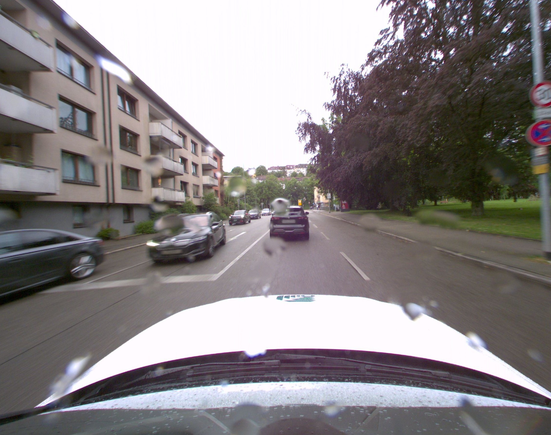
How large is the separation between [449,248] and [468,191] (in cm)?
941

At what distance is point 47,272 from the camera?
5.59 meters

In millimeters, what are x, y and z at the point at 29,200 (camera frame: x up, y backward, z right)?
(790, -11092, -10659)

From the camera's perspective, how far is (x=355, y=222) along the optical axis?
1882 centimetres

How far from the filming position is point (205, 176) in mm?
33261

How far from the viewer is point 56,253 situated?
19.2 ft

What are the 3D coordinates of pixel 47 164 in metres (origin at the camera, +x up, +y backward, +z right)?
(2.52, -11.92, -10.74)

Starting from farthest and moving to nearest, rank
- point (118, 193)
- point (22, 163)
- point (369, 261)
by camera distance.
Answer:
1. point (118, 193)
2. point (22, 163)
3. point (369, 261)

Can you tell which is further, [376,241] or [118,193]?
[118,193]

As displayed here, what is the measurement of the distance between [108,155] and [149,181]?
4654mm

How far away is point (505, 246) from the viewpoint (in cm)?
665

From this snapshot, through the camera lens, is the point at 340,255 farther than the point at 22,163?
No

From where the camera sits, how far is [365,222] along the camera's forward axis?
18.4 metres

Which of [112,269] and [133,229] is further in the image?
[133,229]

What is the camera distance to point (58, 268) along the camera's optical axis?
237 inches

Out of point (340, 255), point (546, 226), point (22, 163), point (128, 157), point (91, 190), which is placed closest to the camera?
point (340, 255)

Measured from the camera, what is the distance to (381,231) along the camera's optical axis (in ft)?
42.1

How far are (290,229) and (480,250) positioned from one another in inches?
254

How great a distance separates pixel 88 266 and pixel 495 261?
410 inches

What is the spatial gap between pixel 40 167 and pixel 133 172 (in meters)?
8.63

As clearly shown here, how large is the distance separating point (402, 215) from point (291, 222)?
1420 centimetres

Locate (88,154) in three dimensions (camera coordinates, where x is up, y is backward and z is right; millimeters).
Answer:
(3612, -14255, -10672)

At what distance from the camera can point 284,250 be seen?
8473mm
